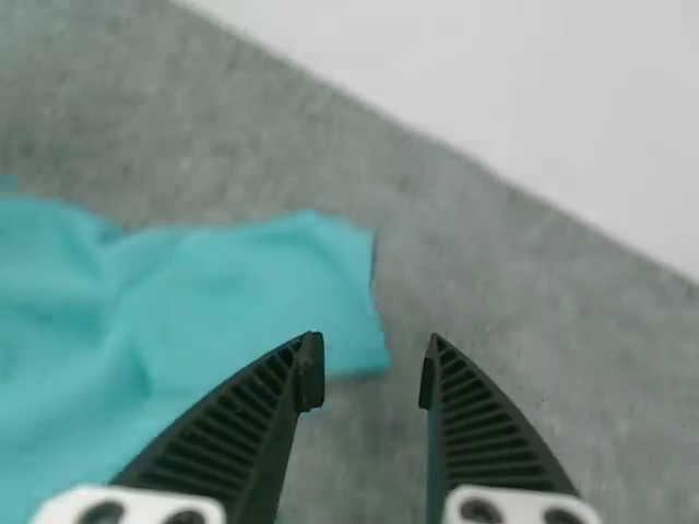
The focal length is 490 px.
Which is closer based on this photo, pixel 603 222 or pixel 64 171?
pixel 64 171

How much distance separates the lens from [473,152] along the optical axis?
13.68 inches

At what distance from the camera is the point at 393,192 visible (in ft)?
1.006

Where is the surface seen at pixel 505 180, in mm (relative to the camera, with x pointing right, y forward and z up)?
(102, 352, 59)

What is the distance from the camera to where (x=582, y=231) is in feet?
1.191

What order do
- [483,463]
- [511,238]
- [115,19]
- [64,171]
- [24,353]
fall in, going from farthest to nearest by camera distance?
[511,238] > [115,19] > [64,171] > [24,353] > [483,463]

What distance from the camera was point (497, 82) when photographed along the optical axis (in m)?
0.307

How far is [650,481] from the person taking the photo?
297 millimetres

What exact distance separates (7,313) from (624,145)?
34.4 centimetres

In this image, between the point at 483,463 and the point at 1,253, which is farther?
the point at 1,253

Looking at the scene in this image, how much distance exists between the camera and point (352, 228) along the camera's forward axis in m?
0.283

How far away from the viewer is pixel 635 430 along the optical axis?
0.308 m

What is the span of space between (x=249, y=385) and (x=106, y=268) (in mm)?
131

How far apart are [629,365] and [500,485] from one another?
0.963ft

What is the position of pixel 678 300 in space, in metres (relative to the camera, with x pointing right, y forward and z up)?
(0.239, 0.373, -0.029)

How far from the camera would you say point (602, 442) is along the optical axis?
29.5cm

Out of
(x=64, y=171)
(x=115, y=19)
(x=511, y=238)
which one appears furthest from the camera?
(x=511, y=238)

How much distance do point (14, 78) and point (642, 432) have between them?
0.406 m

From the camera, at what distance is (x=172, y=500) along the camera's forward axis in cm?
7.2

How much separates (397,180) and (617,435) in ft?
0.677

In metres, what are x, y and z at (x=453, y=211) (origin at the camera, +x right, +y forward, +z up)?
(0.060, 0.321, 0.034)

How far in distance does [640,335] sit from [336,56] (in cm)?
27.9

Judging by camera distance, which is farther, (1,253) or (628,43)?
(628,43)
